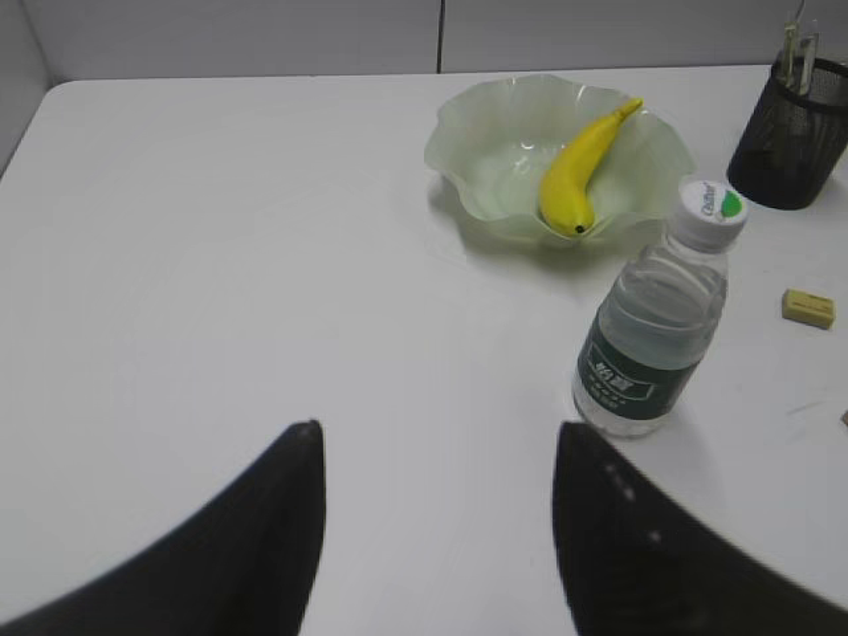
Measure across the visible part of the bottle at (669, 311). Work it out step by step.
True size ≈ 5.7 cm
Opposite edges: (615, 279), (713, 337)
Size in the image = √((713 − 615)² + (337 − 279)²) = 114 px
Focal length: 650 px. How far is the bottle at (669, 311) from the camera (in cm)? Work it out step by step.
Depth = focal length × true size ÷ size in the image = 650 × 5.7 ÷ 114 = 32.5 cm
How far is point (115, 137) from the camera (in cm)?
59.8
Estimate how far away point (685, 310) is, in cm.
32.2
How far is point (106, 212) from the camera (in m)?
0.526
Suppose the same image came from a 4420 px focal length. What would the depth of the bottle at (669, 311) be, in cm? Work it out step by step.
Depth = focal length × true size ÷ size in the image = 4420 × 5.7 ÷ 114 = 221.0 cm
